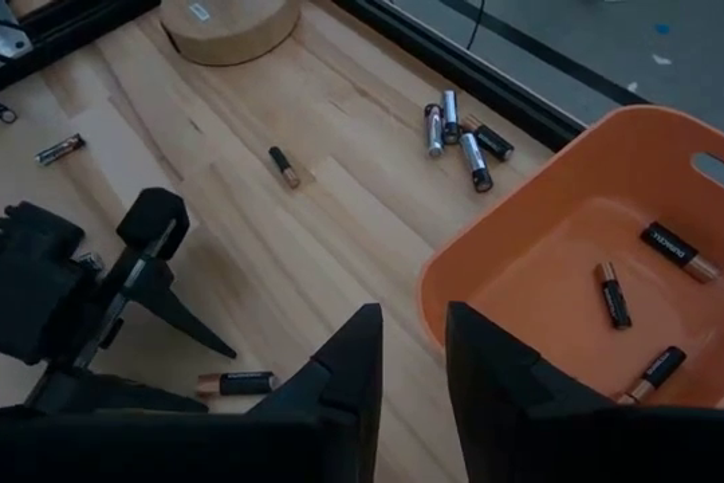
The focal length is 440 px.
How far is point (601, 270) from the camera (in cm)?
28.8
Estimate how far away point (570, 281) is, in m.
0.292
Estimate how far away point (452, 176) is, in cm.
34.7
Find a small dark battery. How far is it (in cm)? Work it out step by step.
Location: (613, 294)
Edges: (602, 263), (624, 329)
Span in the image = √((624 − 602)² + (329 − 263)²) = 70 px
True span ≈ 4.4 cm
Distance = focal length × true span ÷ span in the image = 440 × 4.4 ÷ 70 = 27.7 cm
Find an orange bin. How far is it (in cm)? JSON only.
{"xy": [621, 181], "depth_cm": 29.9}
